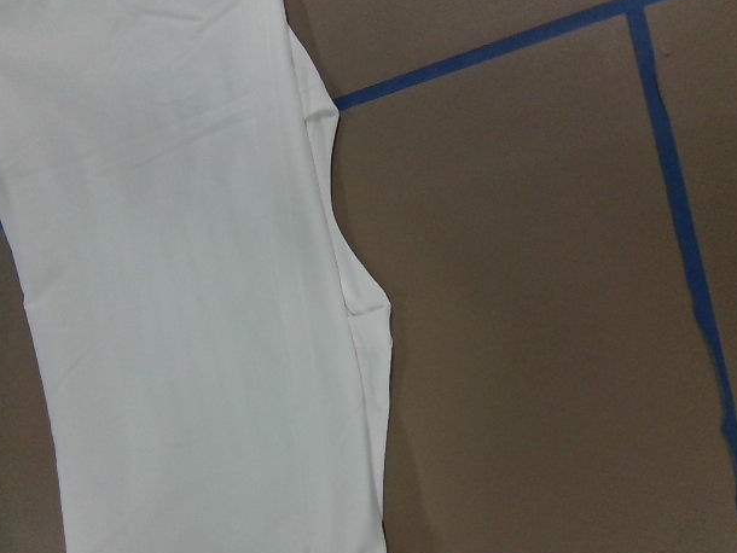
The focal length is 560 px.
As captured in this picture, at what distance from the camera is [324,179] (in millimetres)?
402

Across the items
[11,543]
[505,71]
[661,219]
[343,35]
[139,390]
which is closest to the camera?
[661,219]

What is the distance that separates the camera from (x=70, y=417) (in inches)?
19.34

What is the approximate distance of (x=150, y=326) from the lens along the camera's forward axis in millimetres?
459

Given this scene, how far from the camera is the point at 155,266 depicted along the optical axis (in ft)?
1.499

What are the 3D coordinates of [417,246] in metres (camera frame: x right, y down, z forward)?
(0.033, -0.020, 0.381)

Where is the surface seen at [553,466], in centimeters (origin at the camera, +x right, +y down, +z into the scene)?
(11.6, 11.9, 35.0)

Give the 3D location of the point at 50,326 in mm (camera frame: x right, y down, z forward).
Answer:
(-284, 45, 498)

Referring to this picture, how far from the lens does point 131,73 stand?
18.49 inches

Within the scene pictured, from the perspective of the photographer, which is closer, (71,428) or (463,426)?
(463,426)

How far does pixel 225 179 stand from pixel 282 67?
95 mm

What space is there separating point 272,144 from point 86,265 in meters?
0.205

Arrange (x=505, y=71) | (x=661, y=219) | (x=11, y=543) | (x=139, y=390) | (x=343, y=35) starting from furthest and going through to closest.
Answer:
(x=11, y=543) → (x=139, y=390) → (x=343, y=35) → (x=505, y=71) → (x=661, y=219)

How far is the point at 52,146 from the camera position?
500 millimetres

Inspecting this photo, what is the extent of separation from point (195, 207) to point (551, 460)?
31.9cm

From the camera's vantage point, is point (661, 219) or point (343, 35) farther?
point (343, 35)

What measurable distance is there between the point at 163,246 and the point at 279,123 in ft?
0.459

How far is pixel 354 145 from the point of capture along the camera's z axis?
1.305ft

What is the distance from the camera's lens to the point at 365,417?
0.393m

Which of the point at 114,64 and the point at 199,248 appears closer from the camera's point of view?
the point at 199,248

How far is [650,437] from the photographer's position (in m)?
0.330

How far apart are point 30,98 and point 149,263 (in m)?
0.207

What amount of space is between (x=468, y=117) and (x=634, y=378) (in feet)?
0.637
